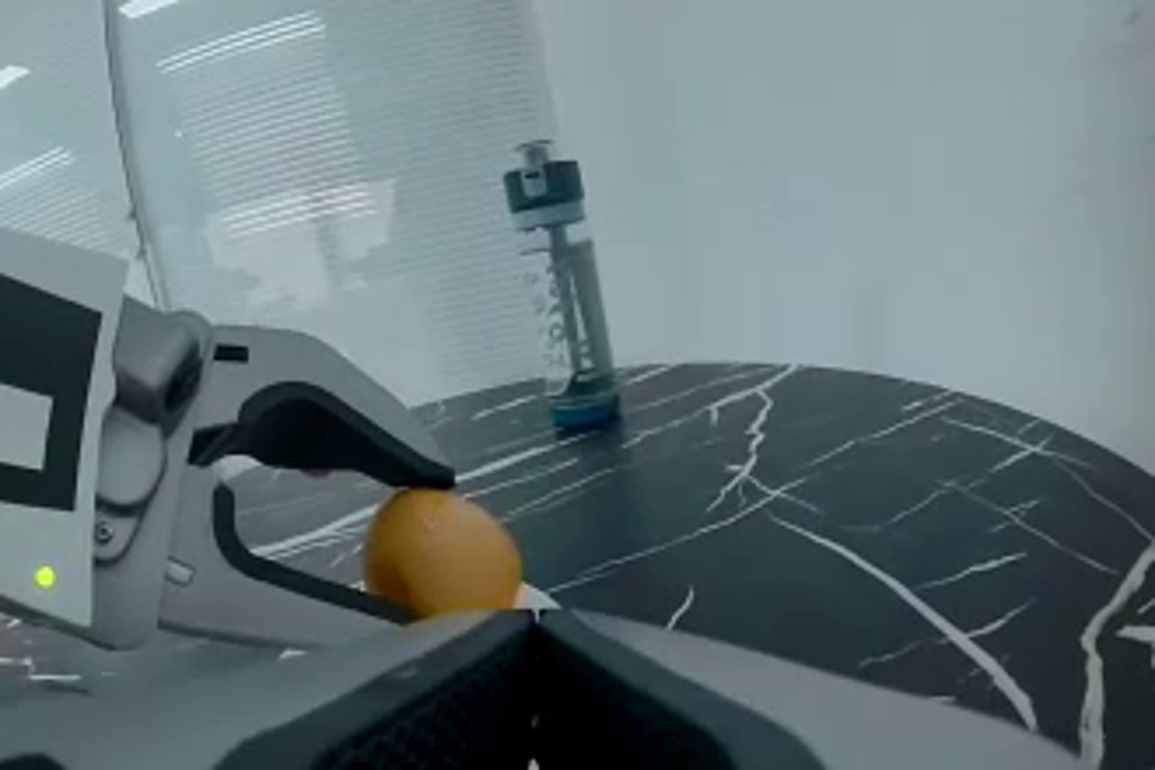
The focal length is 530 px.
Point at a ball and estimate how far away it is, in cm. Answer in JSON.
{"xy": [442, 558], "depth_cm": 19.4}
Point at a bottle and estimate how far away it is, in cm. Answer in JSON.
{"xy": [572, 299], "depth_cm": 46.4}
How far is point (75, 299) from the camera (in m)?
0.11
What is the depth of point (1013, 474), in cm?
26.3
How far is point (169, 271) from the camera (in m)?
1.21
